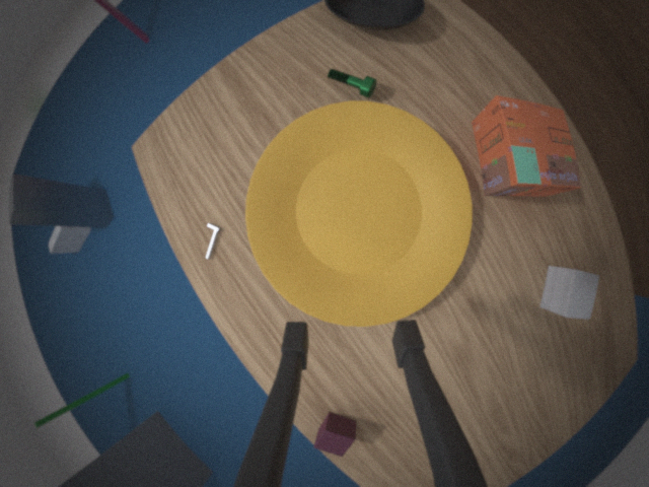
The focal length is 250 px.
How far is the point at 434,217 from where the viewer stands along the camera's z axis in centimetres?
21.7

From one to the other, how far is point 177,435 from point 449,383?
209.2 centimetres

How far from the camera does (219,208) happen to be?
0.833ft

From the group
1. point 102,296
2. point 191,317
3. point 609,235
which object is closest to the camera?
point 609,235

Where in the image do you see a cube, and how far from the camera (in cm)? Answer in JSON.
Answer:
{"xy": [336, 434], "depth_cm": 20.6}

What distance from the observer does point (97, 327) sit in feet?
4.514

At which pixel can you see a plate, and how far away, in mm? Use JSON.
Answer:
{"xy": [358, 213], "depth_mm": 231}

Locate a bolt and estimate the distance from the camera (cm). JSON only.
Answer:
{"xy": [354, 81], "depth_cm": 21.7}

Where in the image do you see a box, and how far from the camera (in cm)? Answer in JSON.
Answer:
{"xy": [524, 149], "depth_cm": 15.4}

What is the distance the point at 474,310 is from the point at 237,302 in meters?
0.247

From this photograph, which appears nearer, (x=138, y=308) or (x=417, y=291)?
(x=417, y=291)

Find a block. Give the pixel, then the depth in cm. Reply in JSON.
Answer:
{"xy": [569, 292], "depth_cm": 16.4}

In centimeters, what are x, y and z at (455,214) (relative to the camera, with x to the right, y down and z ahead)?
(11.9, -2.6, 20.6)

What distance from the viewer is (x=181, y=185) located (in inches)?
10.28

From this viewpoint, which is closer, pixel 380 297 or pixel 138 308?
pixel 380 297

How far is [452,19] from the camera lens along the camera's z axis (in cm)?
21.3

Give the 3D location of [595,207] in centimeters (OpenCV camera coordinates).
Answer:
(36.0, -4.8, 19.1)

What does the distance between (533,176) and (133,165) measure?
189.6 cm

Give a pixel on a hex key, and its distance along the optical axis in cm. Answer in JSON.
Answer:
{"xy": [213, 239], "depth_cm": 25.0}

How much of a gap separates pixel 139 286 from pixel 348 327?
1.601 meters

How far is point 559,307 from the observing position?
174mm

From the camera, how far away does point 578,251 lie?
198 millimetres

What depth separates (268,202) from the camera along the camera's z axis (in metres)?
0.231
